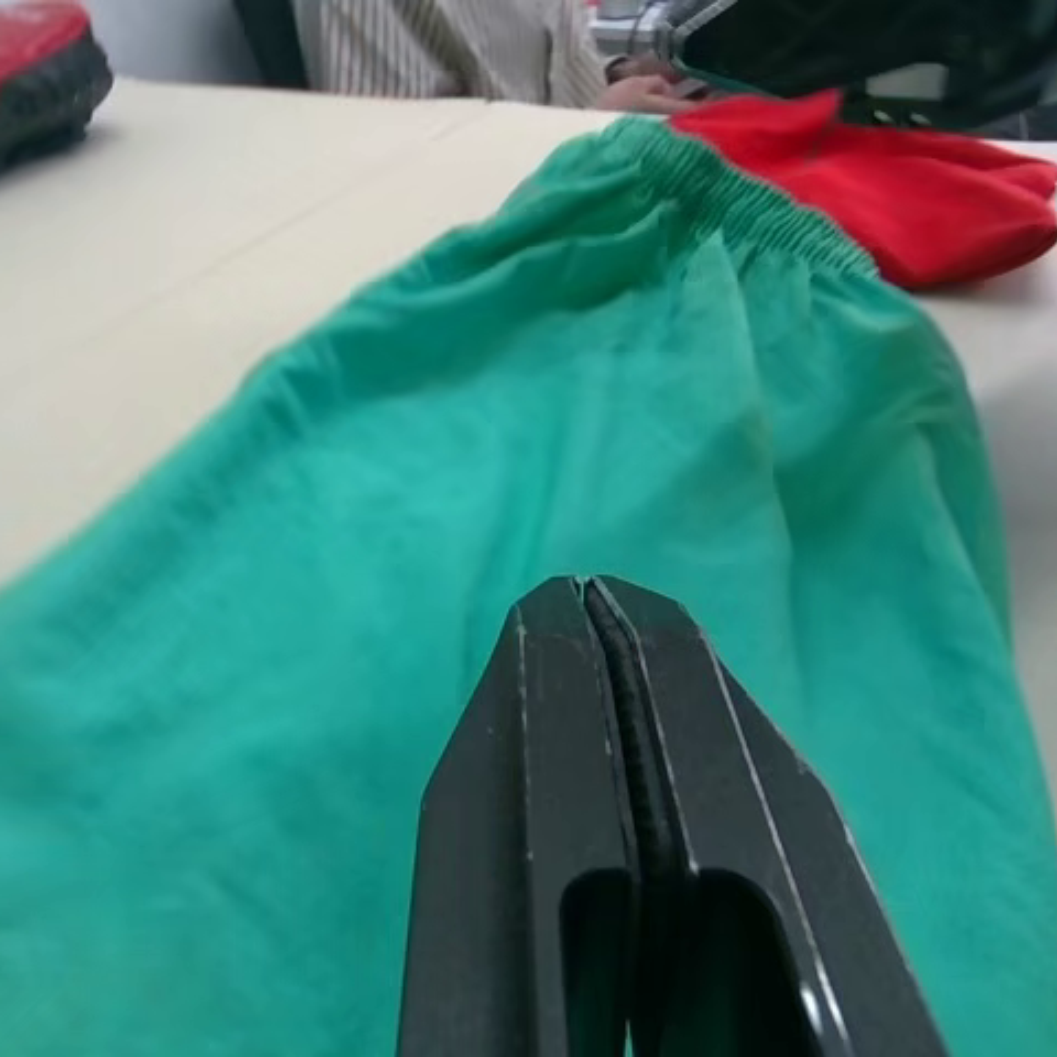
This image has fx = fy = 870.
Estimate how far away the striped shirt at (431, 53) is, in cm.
91.2
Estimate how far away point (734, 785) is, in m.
0.063
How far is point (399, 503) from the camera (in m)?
0.212
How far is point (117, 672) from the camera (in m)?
0.175
